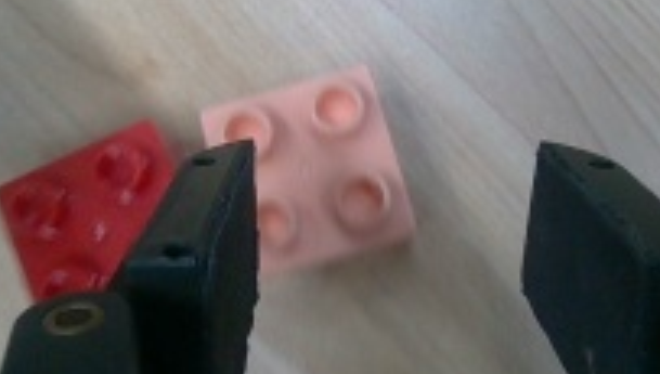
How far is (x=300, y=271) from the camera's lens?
0.140m

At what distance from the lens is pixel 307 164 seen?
0.124 meters

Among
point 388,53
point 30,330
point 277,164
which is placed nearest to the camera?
point 30,330

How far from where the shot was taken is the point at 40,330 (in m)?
0.068

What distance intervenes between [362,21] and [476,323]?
0.213 feet

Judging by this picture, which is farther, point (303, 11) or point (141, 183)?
point (303, 11)

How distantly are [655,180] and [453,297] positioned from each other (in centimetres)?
4.5

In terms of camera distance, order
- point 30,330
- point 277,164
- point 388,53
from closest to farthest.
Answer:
point 30,330, point 277,164, point 388,53

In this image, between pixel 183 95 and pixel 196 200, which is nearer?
pixel 196 200

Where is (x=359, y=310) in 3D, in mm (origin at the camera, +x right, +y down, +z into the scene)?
(6, 24, 138)

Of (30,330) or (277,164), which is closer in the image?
(30,330)

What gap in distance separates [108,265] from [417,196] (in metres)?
0.060

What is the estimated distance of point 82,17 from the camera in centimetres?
15.0

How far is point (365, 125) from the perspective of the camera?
0.408ft

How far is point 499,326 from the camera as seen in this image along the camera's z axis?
0.136 m

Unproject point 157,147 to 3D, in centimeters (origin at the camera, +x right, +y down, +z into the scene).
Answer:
(-3.1, -0.7, 12.6)

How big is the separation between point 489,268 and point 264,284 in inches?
1.73

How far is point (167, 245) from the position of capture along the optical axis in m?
0.076

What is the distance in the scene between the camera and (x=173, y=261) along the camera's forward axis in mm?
73

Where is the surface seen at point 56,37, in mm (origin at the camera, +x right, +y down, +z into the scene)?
(-58, -32, 150)

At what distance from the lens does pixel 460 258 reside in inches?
5.44

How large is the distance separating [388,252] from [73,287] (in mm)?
59

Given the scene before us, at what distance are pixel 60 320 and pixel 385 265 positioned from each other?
0.078 meters
